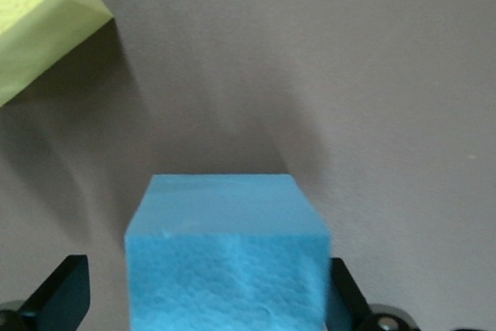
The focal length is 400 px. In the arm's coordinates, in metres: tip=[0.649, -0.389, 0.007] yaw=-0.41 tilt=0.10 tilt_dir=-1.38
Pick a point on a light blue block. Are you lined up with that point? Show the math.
Light blue block: pixel (227, 280)
Spot straight below the gripper: (205, 279)
Offset right in the picture ≈ 0.008 m
Offset up in the picture ≈ 0.027 m
Picture right, in the arm's axes = (cos(yaw), sin(yaw)) = (cos(-0.41), sin(-0.41)) = (0.917, -0.399)
Picture up, in the arm's axes = (-sin(yaw), cos(yaw)) = (0.399, 0.917)
Move = offset right * picture right + offset up * picture up = 0.008 * (0.917, -0.399) + 0.027 * (0.399, 0.917) = (0.018, 0.022) m
Target = tip + move = (0.649, -0.389) + (0.018, 0.022) = (0.667, -0.367) m
Distance to move = sqrt(0.018^2 + 0.022^2) = 0.028 m
Lined up (within 0.02 m)? 0.028 >= 0.02, so no
